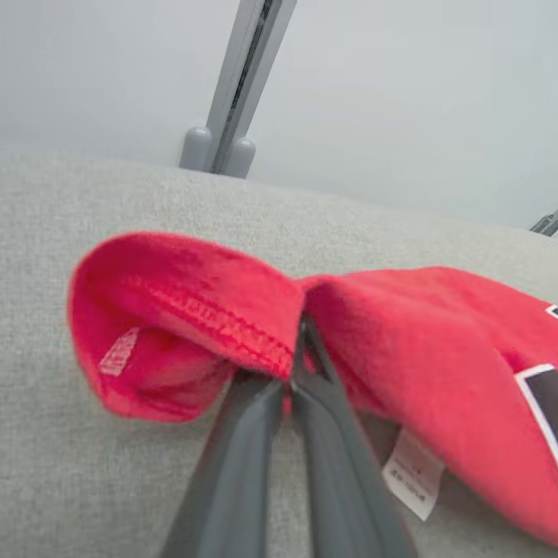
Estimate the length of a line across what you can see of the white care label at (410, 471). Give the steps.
Real size ≈ 2.6 cm
Opposite edges: (391, 454), (437, 496)
Size in the image = √((437 - 391)² + (496 - 454)²) = 62 px
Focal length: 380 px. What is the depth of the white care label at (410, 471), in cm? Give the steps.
Depth = focal length · real size / size in the image = 380 · 2.6 / 62 = 15.9 cm
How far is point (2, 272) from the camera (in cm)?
15.9
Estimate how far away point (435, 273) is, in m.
0.204
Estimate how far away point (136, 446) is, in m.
0.131
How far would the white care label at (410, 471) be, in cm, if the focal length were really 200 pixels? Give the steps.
Depth = focal length · real size / size in the image = 200 · 2.6 / 62 = 8.4 cm
